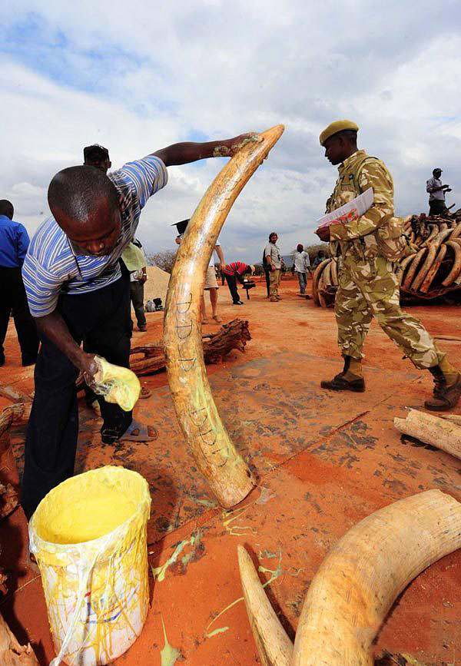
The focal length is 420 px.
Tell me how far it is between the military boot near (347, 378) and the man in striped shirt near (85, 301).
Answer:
about 1.65 m
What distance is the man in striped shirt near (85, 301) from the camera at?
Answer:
about 1.68 m
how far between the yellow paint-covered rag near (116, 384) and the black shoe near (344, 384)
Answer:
about 1.63 m
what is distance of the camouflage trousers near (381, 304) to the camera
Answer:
about 2.30 m
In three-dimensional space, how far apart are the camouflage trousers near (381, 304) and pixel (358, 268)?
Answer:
about 0.24 m
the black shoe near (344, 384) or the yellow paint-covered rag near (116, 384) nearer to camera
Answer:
the yellow paint-covered rag
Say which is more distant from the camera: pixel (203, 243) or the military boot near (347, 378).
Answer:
the military boot near (347, 378)
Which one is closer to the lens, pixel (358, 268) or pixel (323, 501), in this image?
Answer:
pixel (323, 501)
